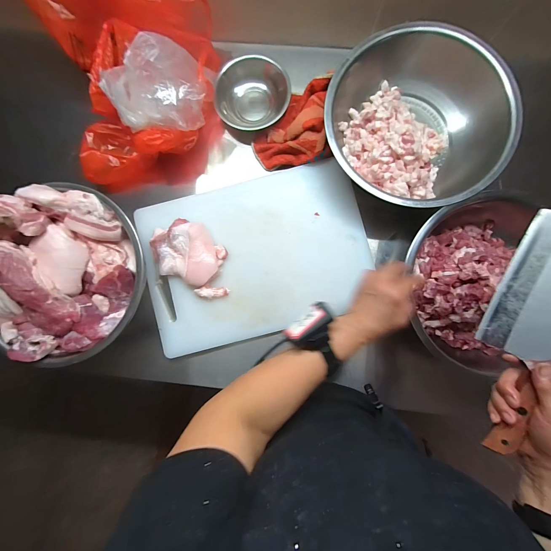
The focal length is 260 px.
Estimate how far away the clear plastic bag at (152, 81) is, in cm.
47.4
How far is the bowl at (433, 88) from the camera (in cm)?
51.4
